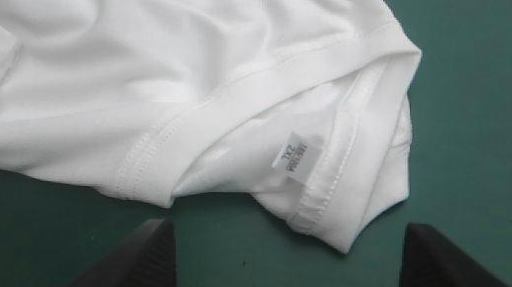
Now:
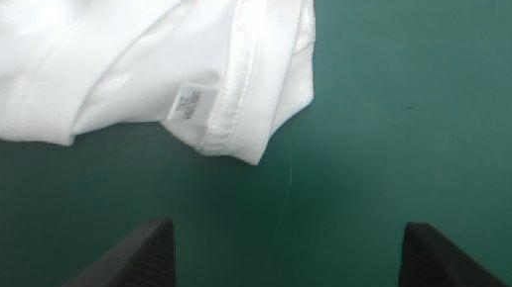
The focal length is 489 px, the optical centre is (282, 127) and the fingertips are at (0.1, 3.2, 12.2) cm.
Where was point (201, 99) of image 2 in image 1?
[305, 153]
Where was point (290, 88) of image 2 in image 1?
[385, 180]
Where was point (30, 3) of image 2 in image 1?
[165, 84]
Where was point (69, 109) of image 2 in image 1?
[178, 167]
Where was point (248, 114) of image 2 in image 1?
[346, 184]
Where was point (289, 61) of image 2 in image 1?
[386, 151]
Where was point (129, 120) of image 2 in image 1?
[228, 187]
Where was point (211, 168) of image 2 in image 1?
[298, 252]
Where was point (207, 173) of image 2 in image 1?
[294, 258]
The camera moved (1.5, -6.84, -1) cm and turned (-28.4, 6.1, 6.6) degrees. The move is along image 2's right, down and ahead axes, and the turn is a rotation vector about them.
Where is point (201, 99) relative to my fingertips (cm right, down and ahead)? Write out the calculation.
Match in image 1: (305, 153)
Lens distortion: small
With the camera's turn undone = (305, 153) rotated by (28.4, -6.1, -6.6) degrees = (239, -104)
Disparity in y = -104 − 99 = -203 px
Pixels from centre = -104 − 127 = -231 px
Depth = (focal length × move down − pixels from centre × move ahead) ÷ disparity = (489 × (-6.84) − (-231) × (-1)) ÷ (-203) = (-3344.76 − 231) ÷ (-203) = -3575.76 ÷ (-203) = 17.6 cm
Right of the camera = (x − centre x) × depth ÷ focal length = (201 − 282) × 17.6 ÷ 489 = -2.9 cm
Down from the camera = (y − centre y) × depth ÷ focal length = (99 − 127) × 17.6 ÷ 489 = -1.0 cm
From the fingertips = (right, down, depth) − fingertips = (-2.9, -1.0, 17.6) − (0.1, 3.2, 12.2) = (-3.0, -4.2, 5.4) cm
Between the fingers? no
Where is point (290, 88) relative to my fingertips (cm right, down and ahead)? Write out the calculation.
Match in image 1: (385, 180)
Lens distortion: small
With the camera's turn undone = (385, 180) rotated by (28.4, -6.1, -6.6) degrees = (327, -81)
Disparity in y = -81 − 88 = -169 px
Pixels from centre = -81 − 127 = -208 px
Depth = (focal length × move down − pixels from centre × move ahead) ÷ disparity = (489 × (-6.84) − (-208) × (-1)) ÷ (-169) = (-3344.76 − 208) ÷ (-169) = -3552.76 ÷ (-169) = 21.0 cm
Right of the camera = (x − centre x) × depth ÷ focal length = (290 − 282) × 21.0 ÷ 489 = 0.3 cm
Down from the camera = (y − centre y) × depth ÷ focal length = (88 − 127) × 21.0 ÷ 489 = -1.7 cm
From the fingertips = (right, down, depth) − fingertips = (0.3, -1.7, 21.0) − (0.1, 3.2, 12.2) = (0.2, -4.9, 8.8) cm
Between the fingers? no
